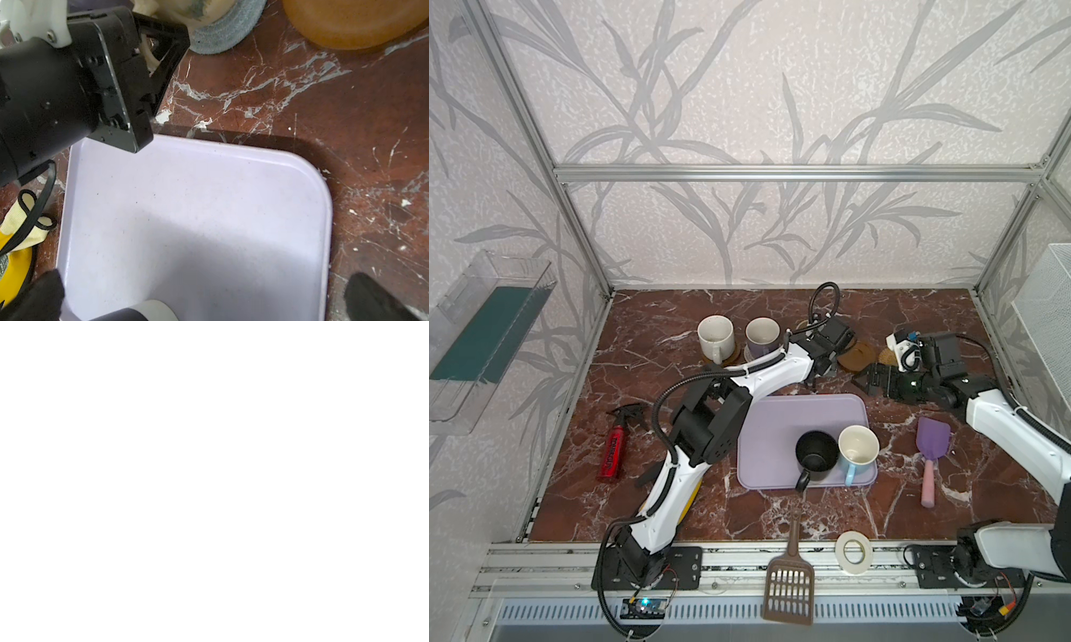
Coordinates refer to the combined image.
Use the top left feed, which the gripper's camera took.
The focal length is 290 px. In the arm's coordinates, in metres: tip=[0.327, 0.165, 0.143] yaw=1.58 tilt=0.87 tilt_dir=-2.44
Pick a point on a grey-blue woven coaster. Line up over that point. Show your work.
Grey-blue woven coaster: pixel (238, 19)
Going straight down, the gripper lands at: (309, 224)
Gap right in the picture ≈ -0.047 m
Gap up in the picture ≈ 0.153 m
Picture right, in the arm's axes = (cos(yaw), sin(yaw)) = (cos(1.58), sin(1.58)) = (-0.009, 1.000)
Picture up, in the arm's axes = (-sin(yaw), cos(yaw)) = (-1.000, -0.009)
Move = gap right × picture right + gap up × picture up = -0.047 × (-0.009, 1.000) + 0.153 × (-1.000, -0.009) = (-0.153, -0.048) m
Target = tip + move = (0.327, 0.165) + (-0.153, -0.048) = (0.174, 0.117) m
Length of the move = √((-0.153)² + (-0.048)²) = 0.160 m
Lined up already (within 0.02 m)? 0.160 ≥ 0.02, so no
